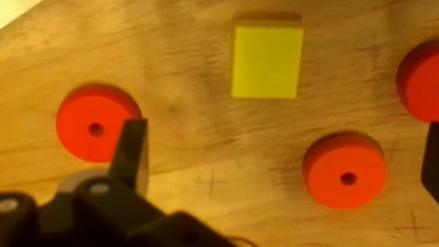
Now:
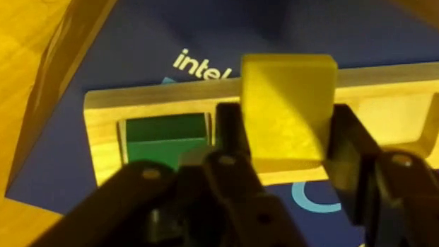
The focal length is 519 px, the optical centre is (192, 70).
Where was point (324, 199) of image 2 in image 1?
out of view
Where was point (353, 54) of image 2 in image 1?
out of view
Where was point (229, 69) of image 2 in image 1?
out of view
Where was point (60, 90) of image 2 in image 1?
out of view
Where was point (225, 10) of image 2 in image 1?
out of view
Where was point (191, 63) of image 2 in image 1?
out of view
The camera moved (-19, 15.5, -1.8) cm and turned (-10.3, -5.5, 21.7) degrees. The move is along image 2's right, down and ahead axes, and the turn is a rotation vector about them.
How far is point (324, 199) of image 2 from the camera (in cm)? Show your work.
Match in image 1: out of view, so can't triangulate
Estimated depth ≈ 27.0 cm
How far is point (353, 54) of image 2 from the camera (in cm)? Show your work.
Match in image 1: out of view, so can't triangulate
Estimated depth ≈ 21.8 cm
